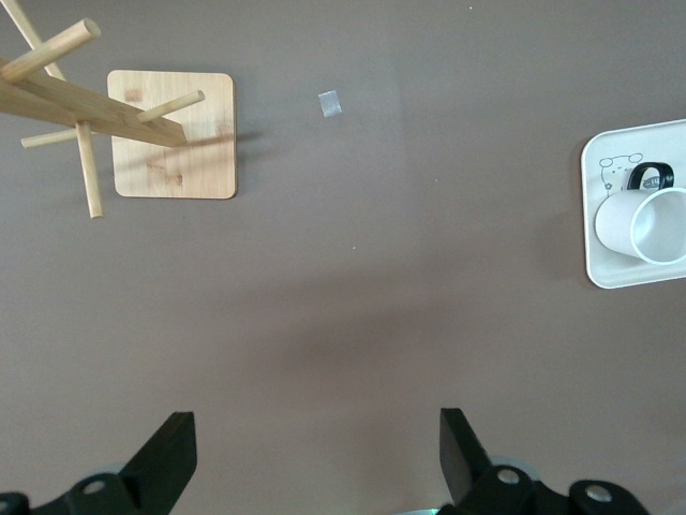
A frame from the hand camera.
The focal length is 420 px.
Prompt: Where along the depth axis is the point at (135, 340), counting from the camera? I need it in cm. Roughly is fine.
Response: The point at (135, 340) sits about 60 centimetres away.

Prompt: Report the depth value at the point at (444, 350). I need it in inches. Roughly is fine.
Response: That's 24 inches.

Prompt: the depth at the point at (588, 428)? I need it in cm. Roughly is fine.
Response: Roughly 64 centimetres from the viewpoint.

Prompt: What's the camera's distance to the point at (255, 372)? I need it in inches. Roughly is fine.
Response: That's 24 inches.

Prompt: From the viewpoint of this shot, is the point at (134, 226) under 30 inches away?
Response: Yep.

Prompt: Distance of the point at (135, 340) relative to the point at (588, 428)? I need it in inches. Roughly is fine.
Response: Best guess: 28 inches.

